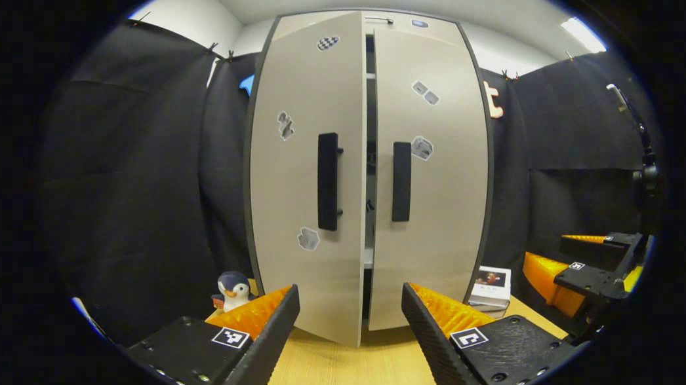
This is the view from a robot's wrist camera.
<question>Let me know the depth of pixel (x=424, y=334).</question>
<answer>87 mm</answer>
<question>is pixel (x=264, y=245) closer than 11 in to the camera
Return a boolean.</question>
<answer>False</answer>
